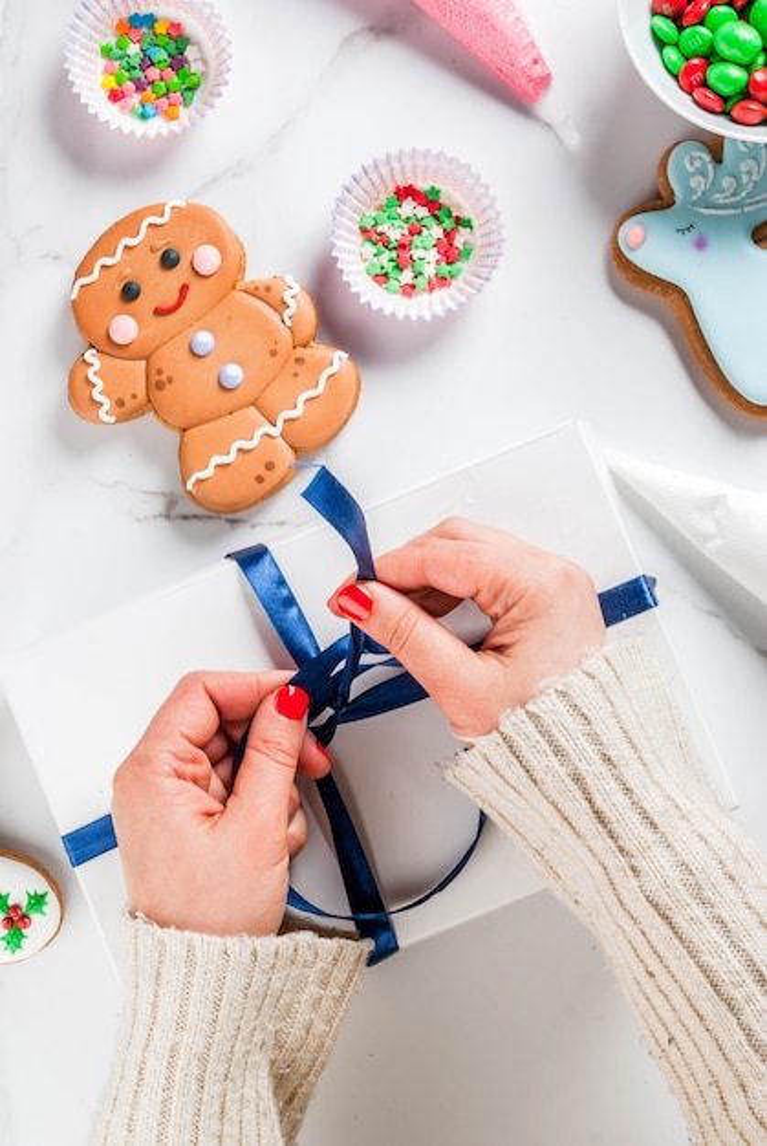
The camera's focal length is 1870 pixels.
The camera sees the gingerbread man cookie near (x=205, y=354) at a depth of 640 mm.
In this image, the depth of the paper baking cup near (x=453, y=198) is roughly 650 mm.
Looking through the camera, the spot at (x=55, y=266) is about 669 mm away.
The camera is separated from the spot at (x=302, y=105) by 665 mm.
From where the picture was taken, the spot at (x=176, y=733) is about 576 mm away.
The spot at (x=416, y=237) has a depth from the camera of 648 mm.
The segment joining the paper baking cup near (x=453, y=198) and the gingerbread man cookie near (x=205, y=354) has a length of 102 mm.
